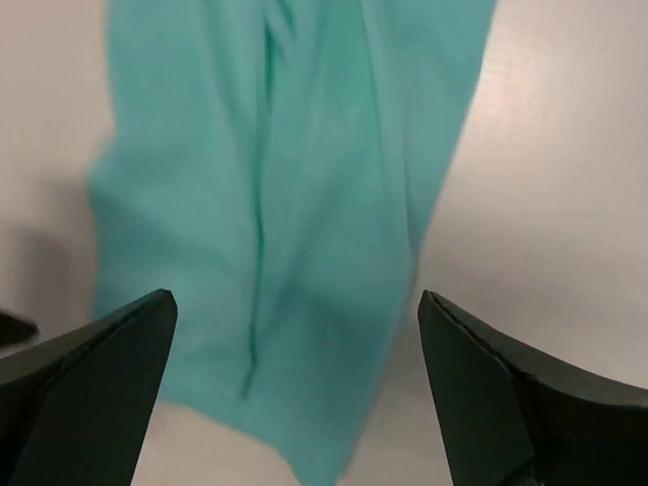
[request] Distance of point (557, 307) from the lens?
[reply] ~237 millimetres
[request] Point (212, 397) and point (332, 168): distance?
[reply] ~168 millimetres
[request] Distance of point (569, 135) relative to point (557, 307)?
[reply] ~87 millimetres
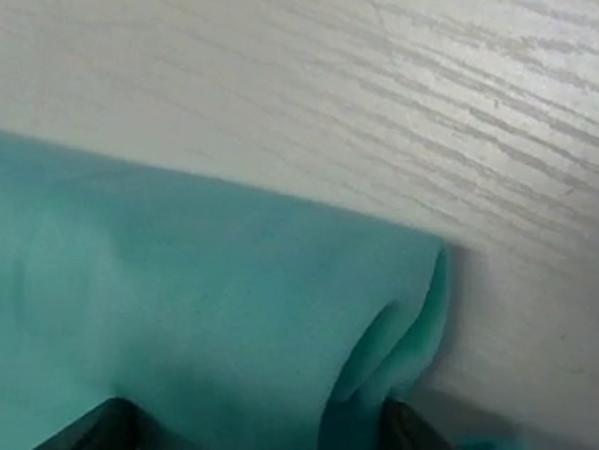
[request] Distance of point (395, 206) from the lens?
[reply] ~166 millimetres
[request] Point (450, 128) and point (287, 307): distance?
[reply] ~55 millimetres
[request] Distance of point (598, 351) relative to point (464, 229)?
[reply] ~35 millimetres
